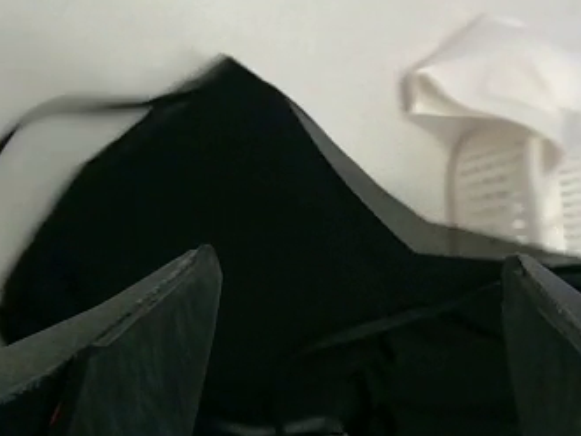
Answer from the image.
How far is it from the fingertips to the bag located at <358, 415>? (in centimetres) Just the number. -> 15.2
